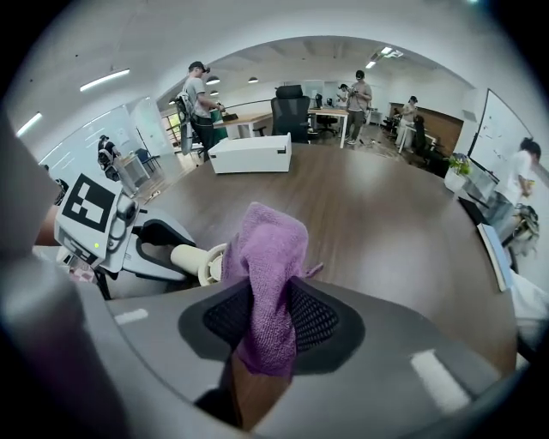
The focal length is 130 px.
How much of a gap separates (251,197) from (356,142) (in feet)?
11.843

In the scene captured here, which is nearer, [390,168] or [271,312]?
[271,312]

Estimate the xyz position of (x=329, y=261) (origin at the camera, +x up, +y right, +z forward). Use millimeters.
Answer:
(-71, 82, 179)

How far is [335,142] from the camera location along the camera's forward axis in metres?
2.671

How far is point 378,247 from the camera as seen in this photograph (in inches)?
7.12

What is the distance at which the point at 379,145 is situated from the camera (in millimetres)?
2601

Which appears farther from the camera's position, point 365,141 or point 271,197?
point 365,141

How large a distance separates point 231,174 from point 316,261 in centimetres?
35.8

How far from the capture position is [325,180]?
1.065 feet

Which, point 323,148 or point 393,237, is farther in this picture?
point 323,148

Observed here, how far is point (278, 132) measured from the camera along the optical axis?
5.160 ft

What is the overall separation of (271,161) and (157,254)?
36.3 cm

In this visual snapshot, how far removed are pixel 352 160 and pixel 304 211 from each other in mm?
318

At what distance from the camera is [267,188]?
32.3cm

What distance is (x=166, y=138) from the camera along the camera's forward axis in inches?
137.82

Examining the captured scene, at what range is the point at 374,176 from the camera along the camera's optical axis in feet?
1.067

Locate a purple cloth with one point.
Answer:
(268, 267)

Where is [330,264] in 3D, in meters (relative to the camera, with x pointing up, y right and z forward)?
(-0.074, 0.082, 0.176)
